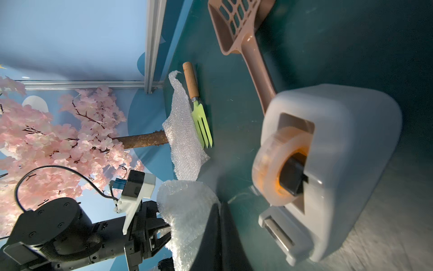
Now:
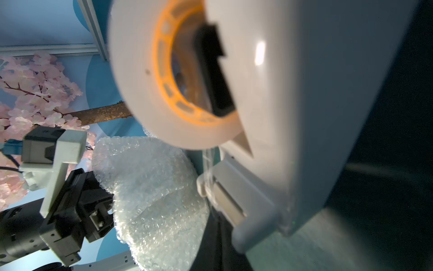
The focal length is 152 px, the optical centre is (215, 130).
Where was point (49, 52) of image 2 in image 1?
[108, 86]
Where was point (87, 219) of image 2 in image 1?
[147, 240]
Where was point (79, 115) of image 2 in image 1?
[123, 140]
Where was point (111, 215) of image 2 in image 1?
[159, 240]
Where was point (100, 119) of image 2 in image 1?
[138, 145]
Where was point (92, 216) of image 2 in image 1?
[150, 239]
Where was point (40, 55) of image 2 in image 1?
[102, 88]
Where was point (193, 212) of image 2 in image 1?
hidden
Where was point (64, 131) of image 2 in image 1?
[144, 173]
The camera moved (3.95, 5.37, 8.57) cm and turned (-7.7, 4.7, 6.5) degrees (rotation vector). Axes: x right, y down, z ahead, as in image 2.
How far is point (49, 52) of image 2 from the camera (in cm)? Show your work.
Match in image 1: (108, 86)
Lens distortion: small, but non-square pixels can throw off triangulation
Estimated depth ~ 62.2 cm
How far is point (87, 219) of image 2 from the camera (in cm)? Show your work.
Match in image 1: (147, 240)
Lens distortion: small, but non-square pixels can throw off triangulation
Estimated depth ~ 19.3 cm
